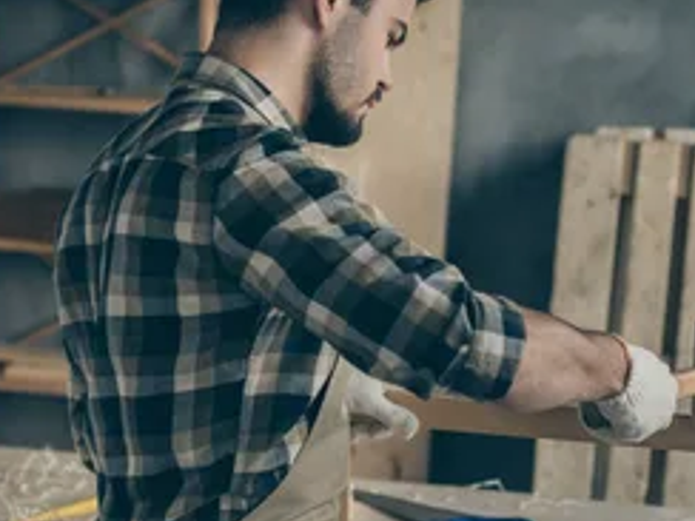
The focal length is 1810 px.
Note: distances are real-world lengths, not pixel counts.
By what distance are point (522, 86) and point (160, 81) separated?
4.19 feet

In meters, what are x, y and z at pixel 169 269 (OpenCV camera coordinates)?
(-0.22, 0.01, 2.26)

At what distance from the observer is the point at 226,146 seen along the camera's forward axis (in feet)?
7.27

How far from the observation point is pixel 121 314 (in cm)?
228

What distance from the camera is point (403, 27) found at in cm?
261

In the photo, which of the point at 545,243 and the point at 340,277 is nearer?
the point at 340,277

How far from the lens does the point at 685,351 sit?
5.40 m

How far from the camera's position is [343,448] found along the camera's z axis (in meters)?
2.43

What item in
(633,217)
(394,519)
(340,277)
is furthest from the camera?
(633,217)

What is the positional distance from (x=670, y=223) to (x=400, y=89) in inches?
39.5

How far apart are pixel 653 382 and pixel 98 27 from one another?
4.17 metres

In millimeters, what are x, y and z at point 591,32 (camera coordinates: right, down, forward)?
(782, -735, 5796)

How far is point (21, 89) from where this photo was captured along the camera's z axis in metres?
6.13

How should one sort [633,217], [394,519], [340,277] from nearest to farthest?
[340,277] < [394,519] < [633,217]

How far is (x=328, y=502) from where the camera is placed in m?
2.40

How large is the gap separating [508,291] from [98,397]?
3714 mm

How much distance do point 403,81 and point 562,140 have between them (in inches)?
21.8

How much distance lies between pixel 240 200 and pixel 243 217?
20 millimetres

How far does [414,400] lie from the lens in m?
2.87

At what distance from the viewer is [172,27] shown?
20.5 feet

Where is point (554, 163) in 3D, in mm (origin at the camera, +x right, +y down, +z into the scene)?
(672, -316, 5881)

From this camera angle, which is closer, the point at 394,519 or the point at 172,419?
the point at 172,419

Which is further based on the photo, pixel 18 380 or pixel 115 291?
pixel 18 380
